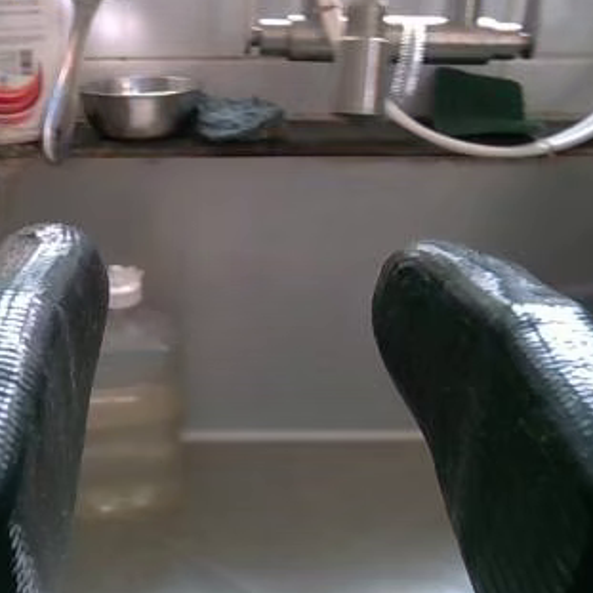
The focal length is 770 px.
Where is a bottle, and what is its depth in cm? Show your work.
Location: (124, 393)
Edge pixels: (124, 516), (152, 308)
Apparent size = sqrt((152 - 124)^2 + (516 - 308)^2) = 210 px
True size ≈ 13.7 cm
Depth = focal length * true size / apparent size = 770 * 13.7 / 210 = 50.2 cm
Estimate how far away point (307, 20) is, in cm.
47.9
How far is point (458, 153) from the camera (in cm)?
48.2
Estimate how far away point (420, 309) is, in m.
0.09
